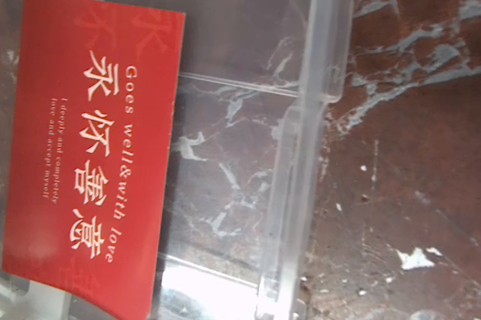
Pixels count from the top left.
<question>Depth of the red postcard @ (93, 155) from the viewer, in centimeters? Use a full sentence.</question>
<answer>From where the picture was taken, the red postcard @ (93, 155) is about 20.5cm away.</answer>
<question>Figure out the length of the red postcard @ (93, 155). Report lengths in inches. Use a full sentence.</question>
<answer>Lengthwise, the red postcard @ (93, 155) comes in at around 5.6in.</answer>
